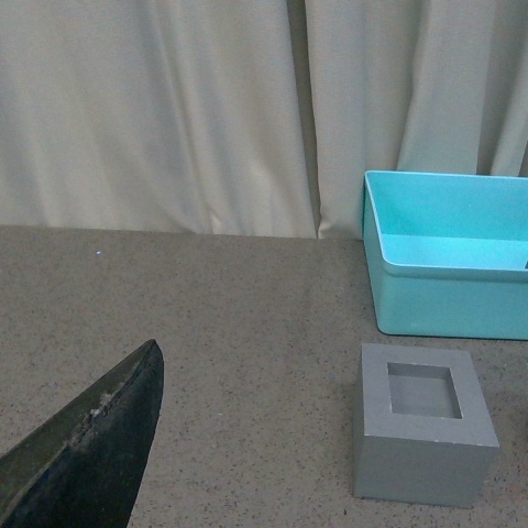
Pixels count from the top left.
how much to nudge the hand left or right for the square-recess cube at pixel column 426, row 442
Answer: right by 75 millimetres
how far is the square-recess cube at pixel column 426, row 442 off the gripper line vertically in the hand cam
Answer: down by 179 millimetres
How far must you still advance to be level with the square-recess cube at pixel column 426, row 442?
Answer: 117 millimetres
